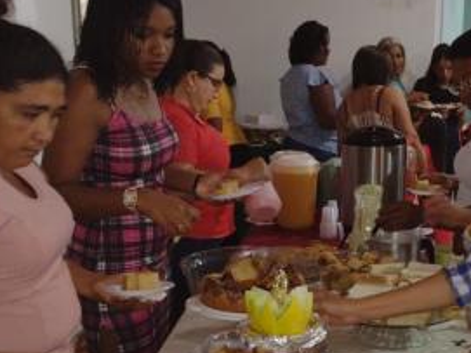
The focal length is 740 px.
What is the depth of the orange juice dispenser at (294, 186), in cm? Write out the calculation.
Edges: (294, 150), (294, 230)
Physical size ~ 29.7 cm
Apparent size = 230 - 150 = 80 px
Depth = focal length * physical size / apparent size = 740 * 29.7 / 80 = 274.7 cm
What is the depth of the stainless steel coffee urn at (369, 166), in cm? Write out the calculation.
Edges: (352, 129), (350, 228)
Physical size ~ 35.5 cm
Apparent size = sqrt((352 - 350)**2 + (228 - 129)**2) = 99 px
Depth = focal length * physical size / apparent size = 740 * 35.5 / 99 = 265.4 cm
